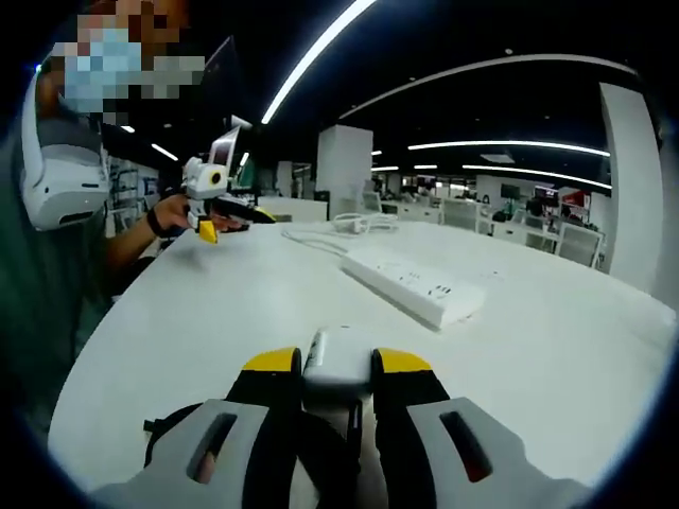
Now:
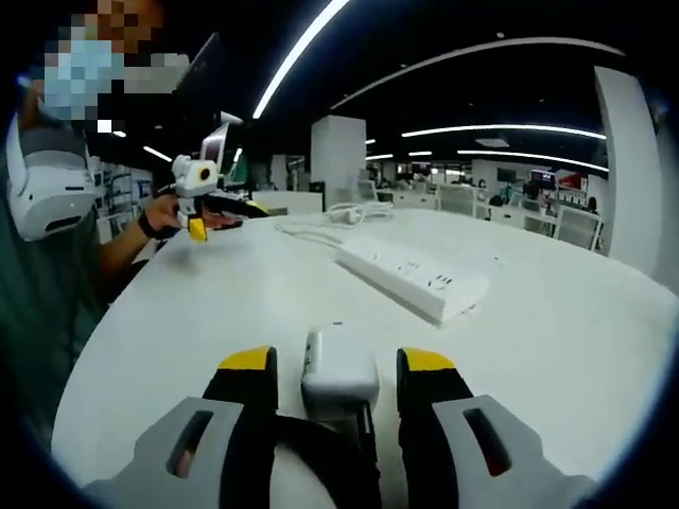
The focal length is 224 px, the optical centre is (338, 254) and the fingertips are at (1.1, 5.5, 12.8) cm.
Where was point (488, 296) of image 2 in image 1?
[486, 307]
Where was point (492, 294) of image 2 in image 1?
[490, 305]
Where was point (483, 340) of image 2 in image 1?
[478, 348]
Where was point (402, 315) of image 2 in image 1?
[403, 321]
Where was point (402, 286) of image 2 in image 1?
[404, 294]
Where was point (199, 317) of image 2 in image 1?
[208, 315]
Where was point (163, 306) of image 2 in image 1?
[171, 303]
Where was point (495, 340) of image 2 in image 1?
[490, 348]
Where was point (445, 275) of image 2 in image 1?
[444, 285]
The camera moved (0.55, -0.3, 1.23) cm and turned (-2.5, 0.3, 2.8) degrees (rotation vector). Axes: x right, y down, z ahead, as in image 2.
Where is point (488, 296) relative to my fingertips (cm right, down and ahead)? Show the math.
Same point in image 1: (486, 307)
Lens distortion: too large to triangulate
Estimated depth ≈ 22.5 cm
Right of the camera ≈ 18.2 cm
Down from the camera ≈ 5.1 cm
From the fingertips = (right, down, depth) - fingertips = (18.2, 5.1, 22.5) - (1.1, 5.5, 12.8) = (17.1, -0.4, 9.7) cm
Is that point where the fingertips would close? no
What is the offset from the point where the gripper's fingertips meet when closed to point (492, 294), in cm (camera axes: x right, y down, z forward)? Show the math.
Same point in image 1: (490, 305)
Lens distortion: too large to triangulate
Estimated depth ≈ 23.0 cm
Right of the camera ≈ 19.4 cm
Down from the camera ≈ 5.0 cm
From the fingertips = (right, down, depth) - fingertips = (19.4, 5.0, 23.0) - (1.1, 5.5, 12.8) = (18.3, -0.5, 10.2) cm
Is that point where the fingertips would close? no
